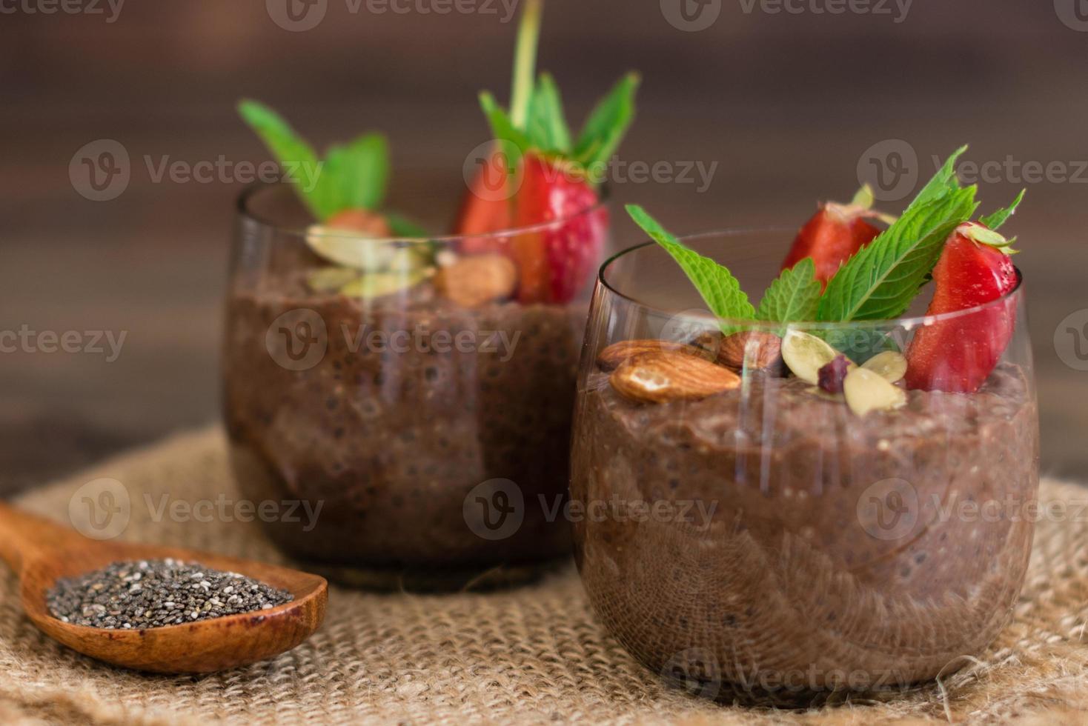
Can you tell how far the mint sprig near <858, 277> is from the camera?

15.1 in

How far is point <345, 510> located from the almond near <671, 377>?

4.3 in

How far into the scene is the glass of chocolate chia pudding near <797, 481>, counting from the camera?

14.3 in

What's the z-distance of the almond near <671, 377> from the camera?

14.7 in

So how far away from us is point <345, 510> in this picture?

17.8 in

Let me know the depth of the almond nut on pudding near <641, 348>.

15.0 in

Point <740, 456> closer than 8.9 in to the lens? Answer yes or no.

No

